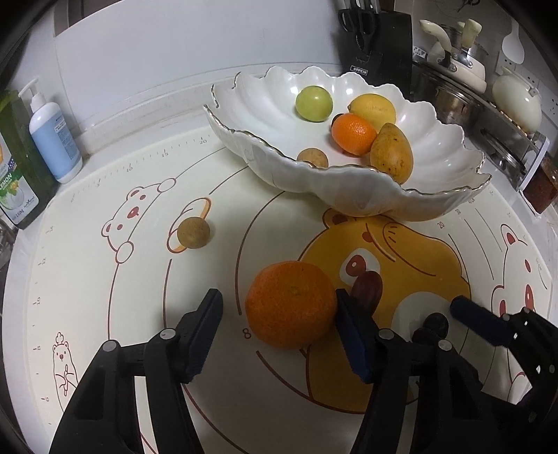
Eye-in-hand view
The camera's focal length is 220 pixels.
Q: If a label said the small brown round fruit seen at (193, 232) is longer than the big orange seen at (292, 303), would the label be inaccurate?
A: yes
Q: The small brown round fruit seen at (193, 232) sits toward which compass direction, east or west, if this photo was taken with the camera level and looking south?
A: east
Q: If you extend the line from the small brown round fruit seen at (193, 232) through the big orange seen at (292, 303) beyond the big orange seen at (292, 303), does it keep heading left or right horizontally?
A: right
Q: Would placing the big orange seen at (292, 303) require less free space than placing the small brown round fruit seen at (193, 232)?
A: no
Q: Suppose a depth sensor's output is colored so far things are bright and near things are dark. Which of the small brown round fruit seen at (193, 232) or the big orange seen at (292, 303) shows up darker?
A: the big orange
Q: Starting from the middle of the photo, should the arm slide right or left to touch the dark red oblong fruit seen at (366, 290)?
A: right
